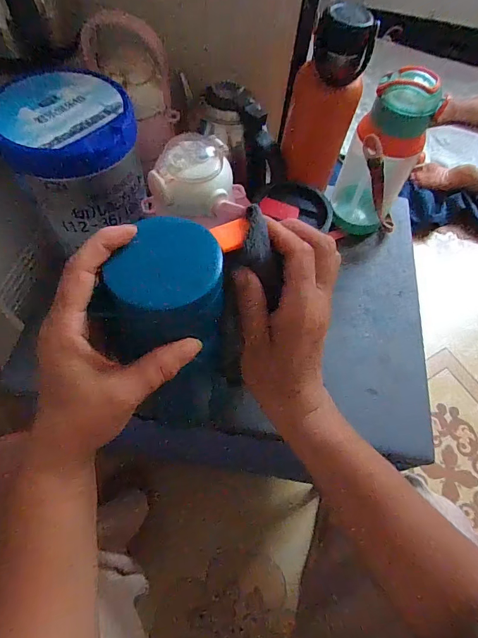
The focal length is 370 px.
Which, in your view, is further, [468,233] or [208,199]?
[468,233]

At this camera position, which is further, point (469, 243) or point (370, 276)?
point (469, 243)

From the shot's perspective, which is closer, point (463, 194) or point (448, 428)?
point (448, 428)

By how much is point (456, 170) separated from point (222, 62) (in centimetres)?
108.0

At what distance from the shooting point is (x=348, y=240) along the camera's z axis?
1.718 feet

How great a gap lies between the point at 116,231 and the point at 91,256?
21 mm

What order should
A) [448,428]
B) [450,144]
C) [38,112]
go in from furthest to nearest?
[450,144] → [448,428] → [38,112]

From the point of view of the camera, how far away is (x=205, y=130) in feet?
1.50

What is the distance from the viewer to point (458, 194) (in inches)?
49.24

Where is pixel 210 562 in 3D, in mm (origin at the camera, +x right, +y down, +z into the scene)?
(-57, 492, 740)

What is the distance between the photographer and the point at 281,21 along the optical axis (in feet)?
1.44

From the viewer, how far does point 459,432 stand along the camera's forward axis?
901mm

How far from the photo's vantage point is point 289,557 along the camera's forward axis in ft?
2.45

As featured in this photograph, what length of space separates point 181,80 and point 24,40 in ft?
0.61

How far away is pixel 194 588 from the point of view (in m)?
0.71

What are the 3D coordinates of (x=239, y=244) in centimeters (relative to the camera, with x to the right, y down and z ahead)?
(0.0, -4.8, 23.8)

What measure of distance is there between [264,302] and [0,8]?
1.408 feet

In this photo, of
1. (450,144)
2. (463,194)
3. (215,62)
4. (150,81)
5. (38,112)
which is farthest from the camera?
(450,144)

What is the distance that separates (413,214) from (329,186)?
0.86m

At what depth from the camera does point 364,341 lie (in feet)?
1.47

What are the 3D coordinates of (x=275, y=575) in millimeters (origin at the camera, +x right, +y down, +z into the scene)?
(73, 516, 737)

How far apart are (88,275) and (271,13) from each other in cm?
42.2

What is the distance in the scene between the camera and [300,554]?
2.441ft
